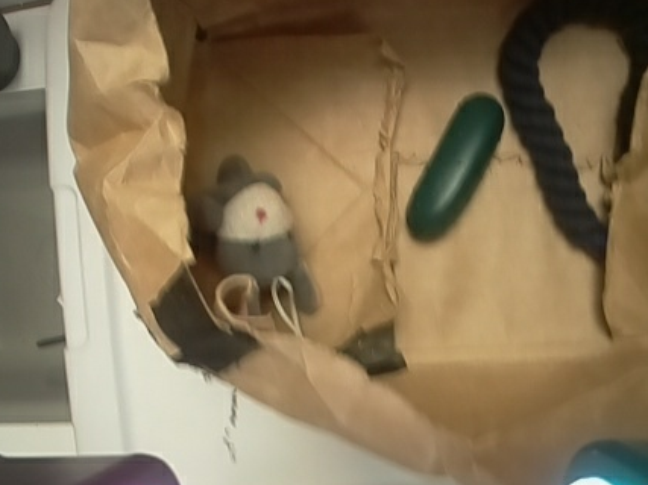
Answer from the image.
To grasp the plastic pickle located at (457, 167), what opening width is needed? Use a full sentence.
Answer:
The real width of the plastic pickle located at (457, 167) is roughly 26 millimeters.
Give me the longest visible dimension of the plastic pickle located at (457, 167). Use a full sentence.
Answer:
The true length of the plastic pickle located at (457, 167), not its pixel size, is 74 millimeters.
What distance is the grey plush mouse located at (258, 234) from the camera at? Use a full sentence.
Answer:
The camera depth at the grey plush mouse located at (258, 234) is 200 millimeters.
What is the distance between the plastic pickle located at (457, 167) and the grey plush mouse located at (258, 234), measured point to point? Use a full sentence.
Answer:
The plastic pickle located at (457, 167) and the grey plush mouse located at (258, 234) sit about 94 millimeters from each other.
